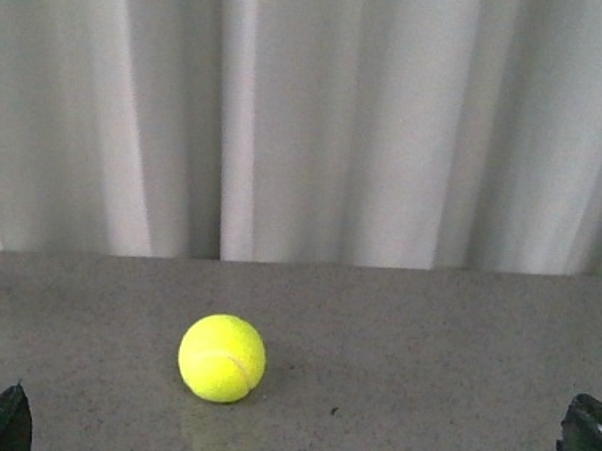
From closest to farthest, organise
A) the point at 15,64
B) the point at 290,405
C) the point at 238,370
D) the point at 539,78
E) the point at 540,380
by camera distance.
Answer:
1. the point at 238,370
2. the point at 290,405
3. the point at 540,380
4. the point at 15,64
5. the point at 539,78

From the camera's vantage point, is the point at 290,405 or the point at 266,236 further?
the point at 266,236

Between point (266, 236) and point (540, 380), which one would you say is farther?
point (266, 236)

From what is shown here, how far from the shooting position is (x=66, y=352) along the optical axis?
0.526m

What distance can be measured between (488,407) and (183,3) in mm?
435

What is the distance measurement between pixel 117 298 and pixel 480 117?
0.403 metres

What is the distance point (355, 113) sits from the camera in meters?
0.651

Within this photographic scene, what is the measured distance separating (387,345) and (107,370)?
24.9cm

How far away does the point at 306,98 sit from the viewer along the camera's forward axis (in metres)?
0.626

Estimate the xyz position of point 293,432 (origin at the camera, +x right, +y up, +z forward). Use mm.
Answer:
(-5, -155, 468)

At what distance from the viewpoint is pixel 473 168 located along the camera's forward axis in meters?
0.689

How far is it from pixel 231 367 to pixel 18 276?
0.986 ft

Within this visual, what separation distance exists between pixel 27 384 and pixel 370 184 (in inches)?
15.30

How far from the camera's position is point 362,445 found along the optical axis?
46.3cm

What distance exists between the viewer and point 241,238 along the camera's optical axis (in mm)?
682

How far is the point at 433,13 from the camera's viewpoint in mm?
585

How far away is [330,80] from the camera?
2.061 feet

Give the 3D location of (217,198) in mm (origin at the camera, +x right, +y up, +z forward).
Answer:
(-92, 29, 693)

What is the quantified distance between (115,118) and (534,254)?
468 mm

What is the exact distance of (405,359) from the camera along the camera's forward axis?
56.1 cm

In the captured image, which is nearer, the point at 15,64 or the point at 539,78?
the point at 15,64

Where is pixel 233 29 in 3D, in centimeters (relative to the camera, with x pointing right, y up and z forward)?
(-6.2, 17.8, 58.5)

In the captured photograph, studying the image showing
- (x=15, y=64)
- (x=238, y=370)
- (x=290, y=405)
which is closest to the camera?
(x=238, y=370)
